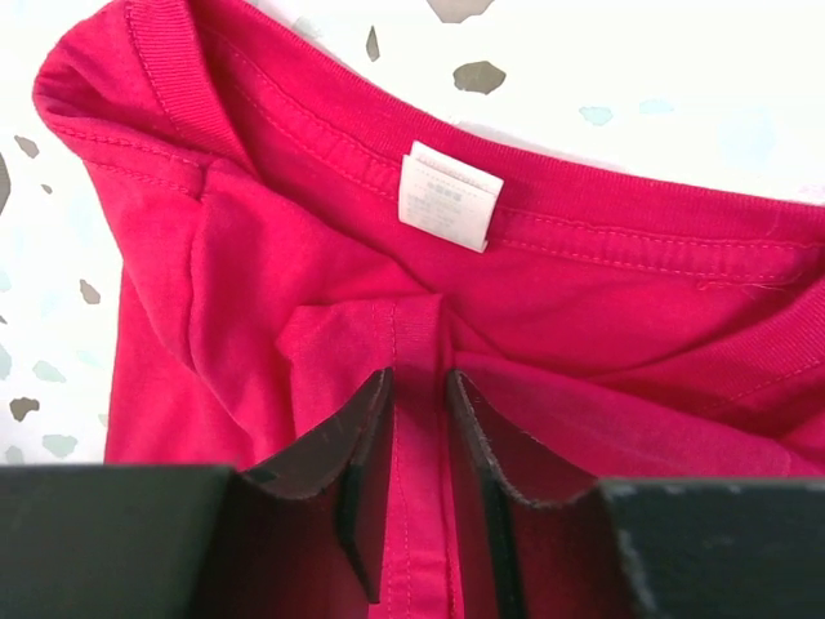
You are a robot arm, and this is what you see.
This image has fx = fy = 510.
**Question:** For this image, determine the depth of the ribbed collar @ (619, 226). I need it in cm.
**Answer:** 13.5cm

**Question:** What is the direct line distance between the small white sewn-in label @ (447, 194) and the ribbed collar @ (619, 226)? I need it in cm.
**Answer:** 4.7cm

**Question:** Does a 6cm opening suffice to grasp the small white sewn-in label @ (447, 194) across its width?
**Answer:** Yep

